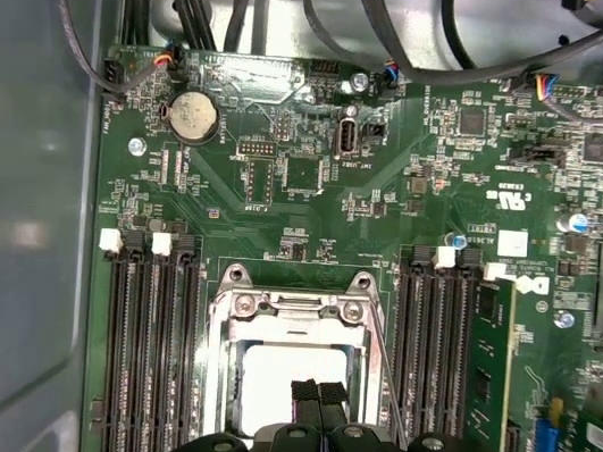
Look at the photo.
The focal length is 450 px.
- Tell me the distance from the viewpoint to the cpu cover at pixel (298, 308). (in m) Format: JSON
- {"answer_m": 0.191}
- At what distance from the camera does pixel (112, 93) appear (m)? Format: JSON
- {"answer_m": 0.184}
- How far back from the lens is pixel (595, 22) (m)? Format: JSON
- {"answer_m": 0.190}
